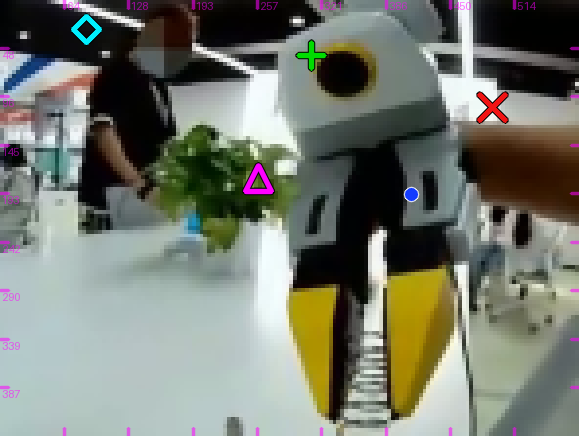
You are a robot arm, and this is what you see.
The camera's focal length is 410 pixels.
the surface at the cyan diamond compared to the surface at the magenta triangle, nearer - the surface at the magenta triangle
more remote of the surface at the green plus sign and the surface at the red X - the surface at the red X
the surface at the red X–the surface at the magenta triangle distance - 512.6 centimetres
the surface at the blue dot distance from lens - 16.8 centimetres
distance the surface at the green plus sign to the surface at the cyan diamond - 585.4 centimetres
